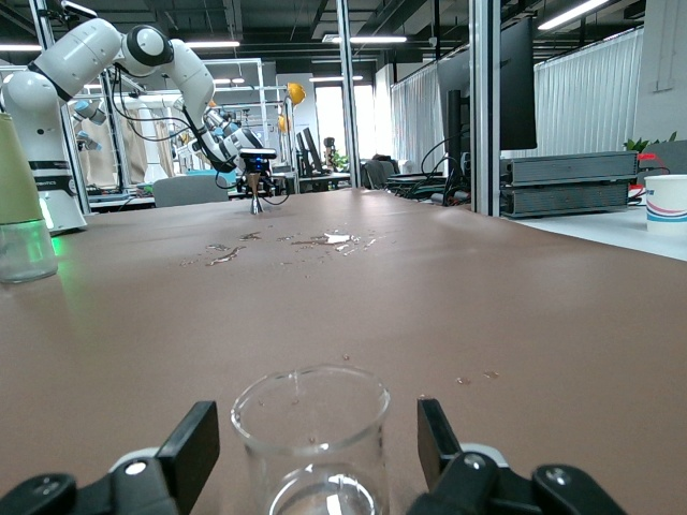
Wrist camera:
Range to the cup at 306,423 (centimeters)? Leave out the unit.
20.8
The cup at 306,423: how far above or below the gripper axis, as the wrist camera sees it (centimeters)? Leave out the unit. Positive means down.
+2.8
